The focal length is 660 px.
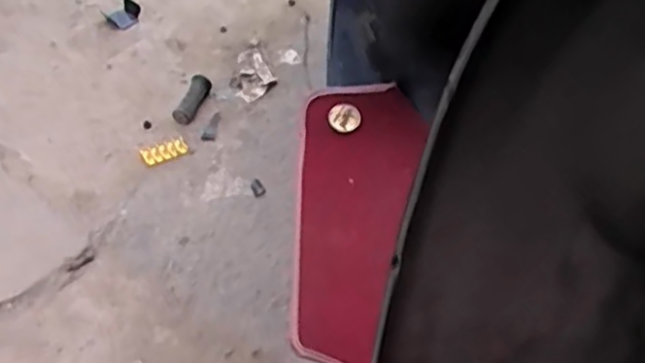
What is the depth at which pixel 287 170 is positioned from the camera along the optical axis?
1.245 meters

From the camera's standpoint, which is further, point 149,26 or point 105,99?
point 149,26

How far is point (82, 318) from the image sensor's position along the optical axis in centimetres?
101.2

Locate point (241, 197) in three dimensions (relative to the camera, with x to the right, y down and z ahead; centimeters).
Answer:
(-14.8, 2.9, 120.8)

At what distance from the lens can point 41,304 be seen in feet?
3.364

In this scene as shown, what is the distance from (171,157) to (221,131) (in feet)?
0.361

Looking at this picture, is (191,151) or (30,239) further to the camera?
(191,151)

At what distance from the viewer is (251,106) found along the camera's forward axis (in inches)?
53.97

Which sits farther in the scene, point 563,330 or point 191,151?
point 191,151

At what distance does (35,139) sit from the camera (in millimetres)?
1258

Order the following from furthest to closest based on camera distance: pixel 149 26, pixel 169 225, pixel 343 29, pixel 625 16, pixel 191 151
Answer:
pixel 149 26 → pixel 191 151 → pixel 169 225 → pixel 343 29 → pixel 625 16

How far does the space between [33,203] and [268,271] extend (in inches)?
17.25

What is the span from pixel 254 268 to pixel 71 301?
28.9cm

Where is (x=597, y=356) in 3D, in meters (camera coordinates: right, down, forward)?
(0.124, 0.079, 0.297)

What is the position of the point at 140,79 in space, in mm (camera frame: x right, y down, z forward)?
(-365, -205, 1324)

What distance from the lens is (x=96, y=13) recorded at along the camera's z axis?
1527 mm

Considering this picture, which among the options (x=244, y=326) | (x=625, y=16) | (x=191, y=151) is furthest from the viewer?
(x=191, y=151)

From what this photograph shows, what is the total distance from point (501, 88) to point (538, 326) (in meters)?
0.113

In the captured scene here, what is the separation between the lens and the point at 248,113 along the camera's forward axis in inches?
53.49

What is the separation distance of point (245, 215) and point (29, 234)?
0.363m

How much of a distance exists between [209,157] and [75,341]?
0.426 metres

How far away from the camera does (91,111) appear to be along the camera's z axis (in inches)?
51.27

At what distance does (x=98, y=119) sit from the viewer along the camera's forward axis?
1.284 metres
